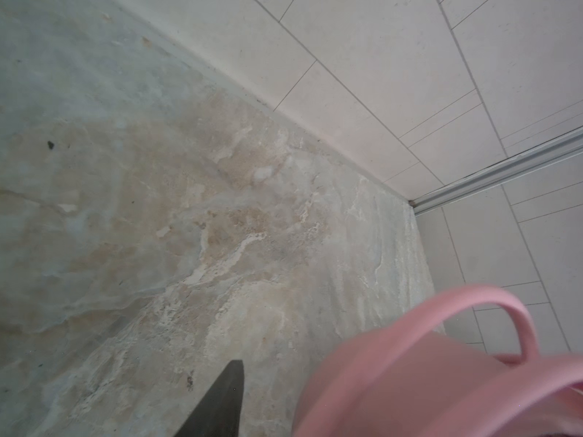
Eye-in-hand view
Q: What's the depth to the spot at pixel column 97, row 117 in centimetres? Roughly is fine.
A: 19 centimeters
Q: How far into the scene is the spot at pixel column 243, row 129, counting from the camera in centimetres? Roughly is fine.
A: 28 centimeters
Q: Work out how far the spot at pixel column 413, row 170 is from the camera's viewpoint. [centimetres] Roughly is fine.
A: 53 centimeters
